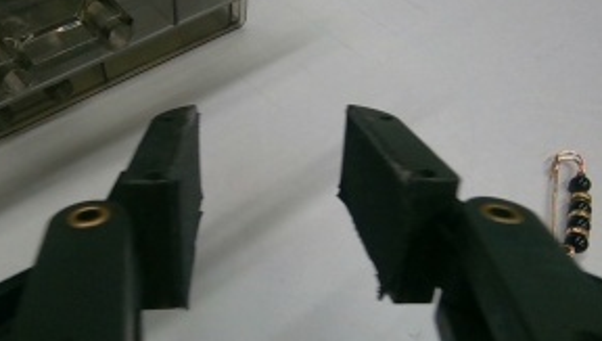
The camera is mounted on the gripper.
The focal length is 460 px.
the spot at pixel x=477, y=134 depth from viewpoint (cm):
21.7
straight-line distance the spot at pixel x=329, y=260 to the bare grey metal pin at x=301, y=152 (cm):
Not in frame.
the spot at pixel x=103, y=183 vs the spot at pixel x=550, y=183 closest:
spot at pixel x=103, y=183
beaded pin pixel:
x=575, y=206
